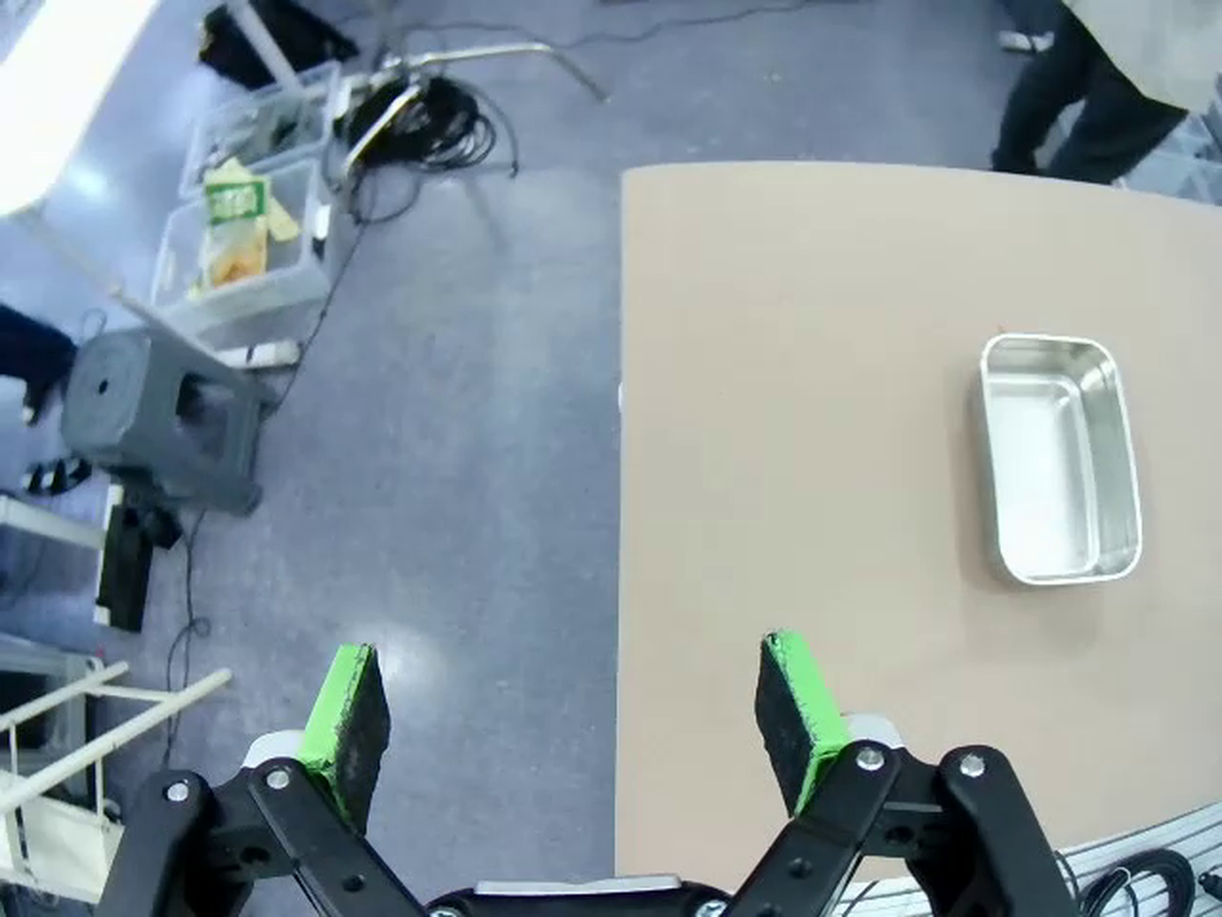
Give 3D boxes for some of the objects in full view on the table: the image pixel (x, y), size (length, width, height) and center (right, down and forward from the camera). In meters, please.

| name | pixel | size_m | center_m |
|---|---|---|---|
| silver metal tray | [1066, 507] | [0.191, 0.125, 0.039] | [0.351, -0.001, 0.463] |

